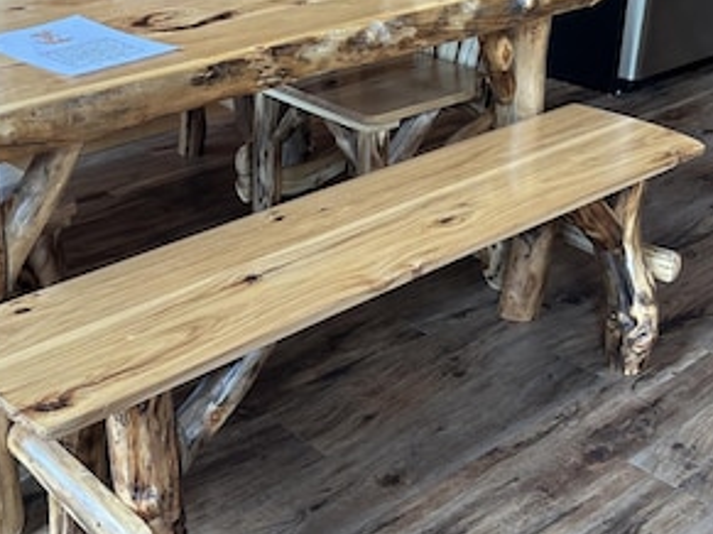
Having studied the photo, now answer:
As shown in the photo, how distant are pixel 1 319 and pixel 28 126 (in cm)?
28

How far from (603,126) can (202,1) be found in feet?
2.95

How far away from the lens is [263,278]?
1.75 m

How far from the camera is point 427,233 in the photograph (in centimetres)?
192

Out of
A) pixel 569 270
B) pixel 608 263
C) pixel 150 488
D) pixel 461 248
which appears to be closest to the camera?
pixel 150 488

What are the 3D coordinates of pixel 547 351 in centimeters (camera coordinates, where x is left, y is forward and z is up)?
(-40, 246, -18)

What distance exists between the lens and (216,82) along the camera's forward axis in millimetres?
1773

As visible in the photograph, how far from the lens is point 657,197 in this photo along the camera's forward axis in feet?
10.3

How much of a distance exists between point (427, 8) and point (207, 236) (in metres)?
0.58

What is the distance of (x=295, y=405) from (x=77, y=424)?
2.90ft

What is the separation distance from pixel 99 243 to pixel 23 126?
1.27m

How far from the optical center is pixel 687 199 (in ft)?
10.3

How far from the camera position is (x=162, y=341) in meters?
1.56

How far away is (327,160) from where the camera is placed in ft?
9.58

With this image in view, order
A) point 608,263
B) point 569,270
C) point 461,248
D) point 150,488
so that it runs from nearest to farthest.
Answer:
1. point 150,488
2. point 461,248
3. point 608,263
4. point 569,270

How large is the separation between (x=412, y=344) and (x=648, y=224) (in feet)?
2.84

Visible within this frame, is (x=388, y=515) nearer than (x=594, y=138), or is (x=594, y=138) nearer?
(x=388, y=515)

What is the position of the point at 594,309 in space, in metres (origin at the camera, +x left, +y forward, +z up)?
(-0.54, 2.63, -0.09)

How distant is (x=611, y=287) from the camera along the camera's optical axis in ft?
7.71

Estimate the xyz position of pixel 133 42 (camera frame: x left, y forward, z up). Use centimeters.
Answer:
(37, 183, 37)

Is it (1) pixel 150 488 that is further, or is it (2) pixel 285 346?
(2) pixel 285 346

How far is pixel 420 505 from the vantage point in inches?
78.5

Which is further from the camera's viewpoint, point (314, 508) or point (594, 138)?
point (594, 138)
